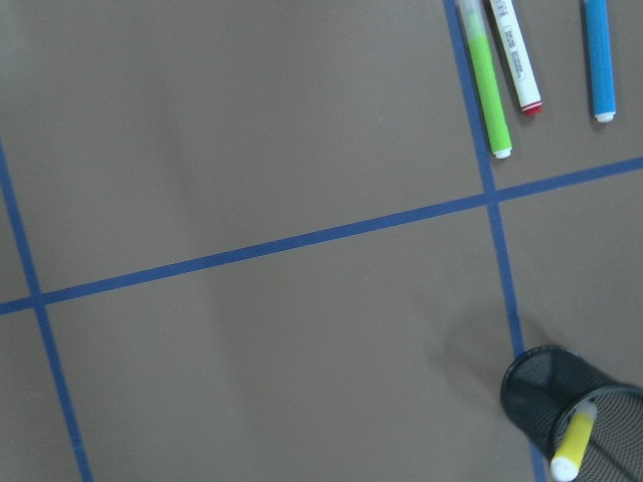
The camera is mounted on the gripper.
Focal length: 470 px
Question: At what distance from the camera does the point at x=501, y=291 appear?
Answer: 404 millimeters

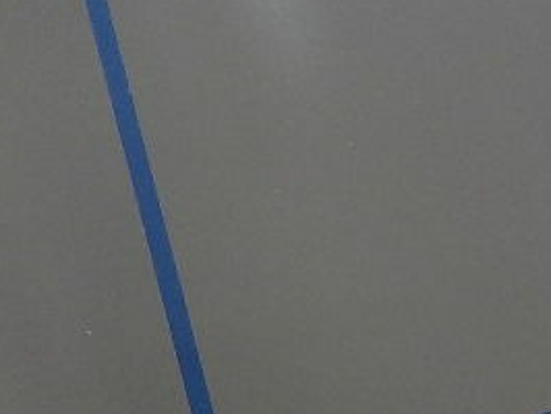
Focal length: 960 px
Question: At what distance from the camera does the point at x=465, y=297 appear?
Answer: 444 millimeters

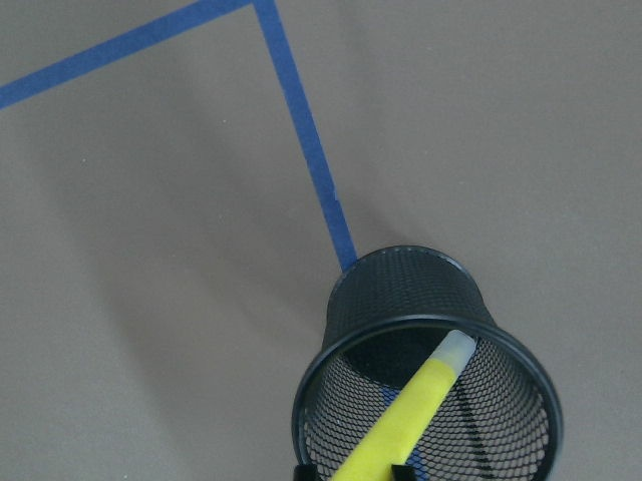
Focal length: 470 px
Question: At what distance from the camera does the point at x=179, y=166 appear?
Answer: 241 millimeters

